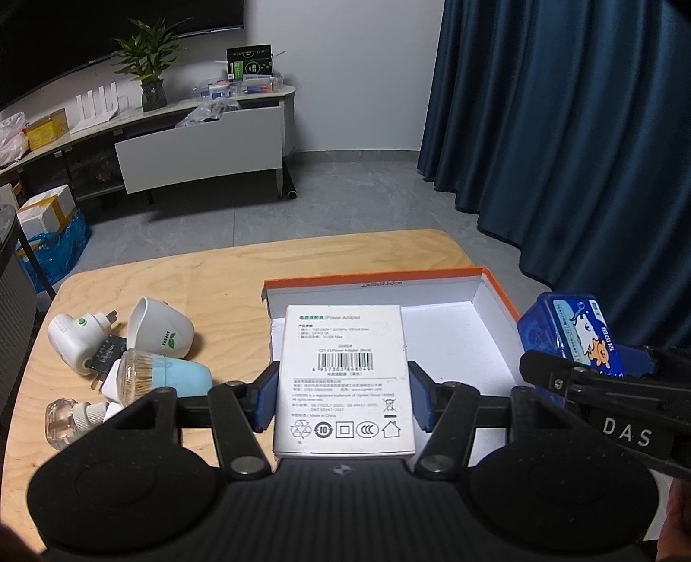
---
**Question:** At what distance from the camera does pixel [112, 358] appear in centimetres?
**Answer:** 24.2 cm.

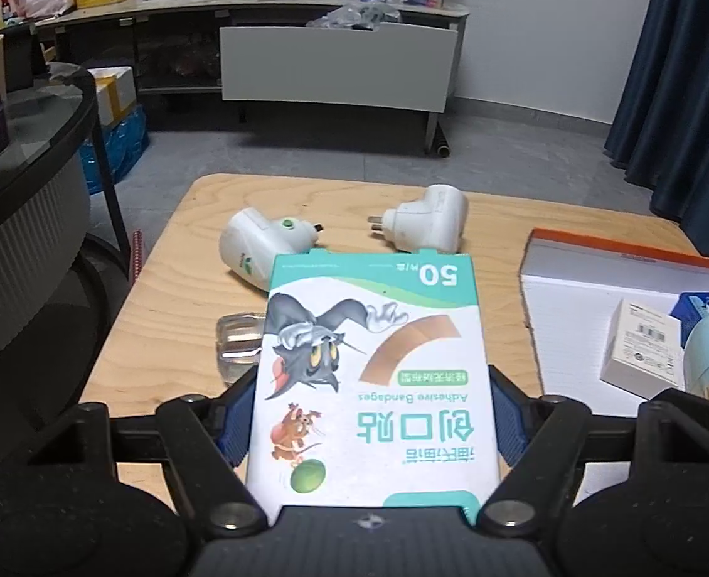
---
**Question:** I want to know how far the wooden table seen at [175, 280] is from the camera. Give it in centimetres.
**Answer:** 36.2 cm.

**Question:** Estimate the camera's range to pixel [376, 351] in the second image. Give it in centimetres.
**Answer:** 13.9 cm.

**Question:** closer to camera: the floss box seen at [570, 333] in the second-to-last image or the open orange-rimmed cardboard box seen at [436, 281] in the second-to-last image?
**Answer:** The floss box.

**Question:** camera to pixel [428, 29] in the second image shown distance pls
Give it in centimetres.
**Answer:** 101.0 cm.

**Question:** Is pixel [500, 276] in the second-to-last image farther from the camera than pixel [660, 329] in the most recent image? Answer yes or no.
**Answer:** Yes.

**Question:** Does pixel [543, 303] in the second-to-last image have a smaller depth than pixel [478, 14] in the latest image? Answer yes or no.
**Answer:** Yes.

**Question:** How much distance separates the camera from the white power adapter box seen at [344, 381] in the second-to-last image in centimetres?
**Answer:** 13.3 cm.

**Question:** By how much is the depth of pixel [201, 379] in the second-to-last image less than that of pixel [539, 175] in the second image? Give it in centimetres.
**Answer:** 114.3 cm.

